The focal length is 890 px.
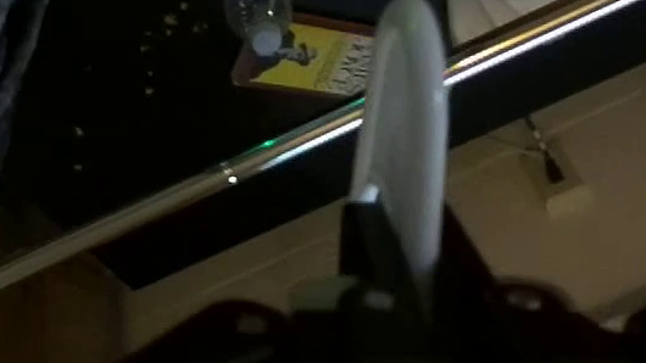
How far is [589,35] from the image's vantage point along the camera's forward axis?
3.771 ft

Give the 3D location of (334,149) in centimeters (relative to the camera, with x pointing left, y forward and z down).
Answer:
(-1.3, 120.6, -4.4)

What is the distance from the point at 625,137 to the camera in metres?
1.621

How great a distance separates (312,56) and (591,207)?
707mm

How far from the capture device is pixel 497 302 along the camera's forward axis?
0.132 m

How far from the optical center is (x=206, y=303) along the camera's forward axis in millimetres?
1763

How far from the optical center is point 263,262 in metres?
1.771

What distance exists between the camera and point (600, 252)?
151.6cm

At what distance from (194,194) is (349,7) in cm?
49.9

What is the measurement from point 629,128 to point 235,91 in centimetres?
83.3

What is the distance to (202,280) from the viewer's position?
1799mm

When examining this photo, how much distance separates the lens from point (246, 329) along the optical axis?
0.118 meters

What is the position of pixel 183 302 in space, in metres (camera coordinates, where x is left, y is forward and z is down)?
(0.283, 1.781, 0.244)

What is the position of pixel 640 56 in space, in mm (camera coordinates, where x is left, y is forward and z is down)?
(-405, 1199, -162)

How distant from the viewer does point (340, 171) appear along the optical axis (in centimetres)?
124.3

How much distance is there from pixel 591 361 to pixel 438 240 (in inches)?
1.77

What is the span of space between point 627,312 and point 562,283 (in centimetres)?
11.3
